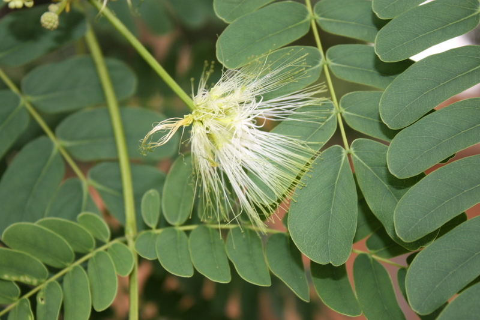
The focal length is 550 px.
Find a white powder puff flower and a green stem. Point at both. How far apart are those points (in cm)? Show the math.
White powder puff flower: at (242, 141), depth ≈ 14.3 cm
Green stem: at (378, 258), depth ≈ 14.7 cm
Offset across the image ≈ 4.8 cm
Depth offset = 14.7 − 14.3 = 0.4 cm
Straight-line distance = √(offset across the image² + depth offset²) = √(4.8² + 0.4²) = 4.8 cm
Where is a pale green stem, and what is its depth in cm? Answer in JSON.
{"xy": [121, 163], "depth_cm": 16.9}
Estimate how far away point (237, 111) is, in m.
0.142
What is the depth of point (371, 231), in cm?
14.7
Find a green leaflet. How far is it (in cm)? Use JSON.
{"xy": [104, 137], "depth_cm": 18.2}
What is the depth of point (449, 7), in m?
0.139
